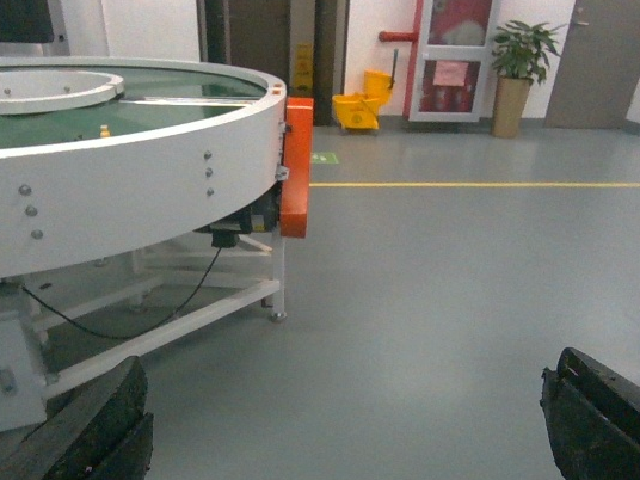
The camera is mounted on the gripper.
Taking 200 cm as the threshold, is pixel [72, 158] beyond it from the camera?
=> no
Calculate the distance from pixel [246, 110] to pixel [94, 404]. Give it in cm.
=> about 124.6 cm
i need the depth for pixel [303, 219]
Give it in cm.
=> about 149.9 cm
How distant is pixel [24, 327] from pixel [72, 158], in cm?
=> about 43.6 cm
What distance separates pixel [246, 110] from the camera, in cm?
=> about 126.1 cm
What depth does the camera see pixel [94, 404] at, in cm?
=> about 7.9 cm
I'd like the distance from the camera to pixel [592, 413]. Give it in cm.
=> about 8.3 cm
how far away is pixel [24, 327] from the camera in this shot
Give it in cm.
=> about 105.7 cm
